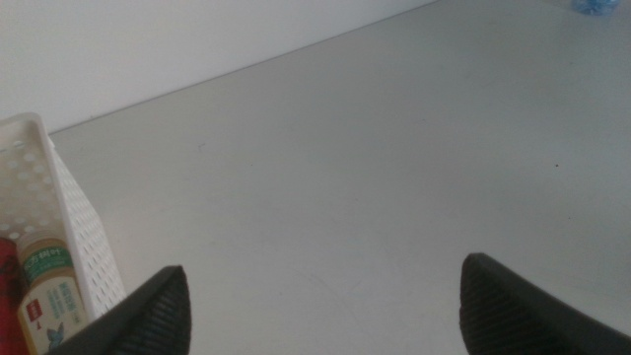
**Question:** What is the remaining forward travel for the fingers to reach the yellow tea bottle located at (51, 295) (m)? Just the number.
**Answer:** 0.213

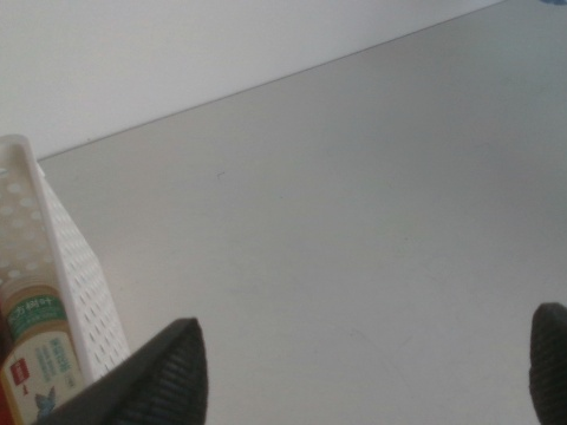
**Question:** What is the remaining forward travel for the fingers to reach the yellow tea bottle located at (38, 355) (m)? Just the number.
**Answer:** 0.213

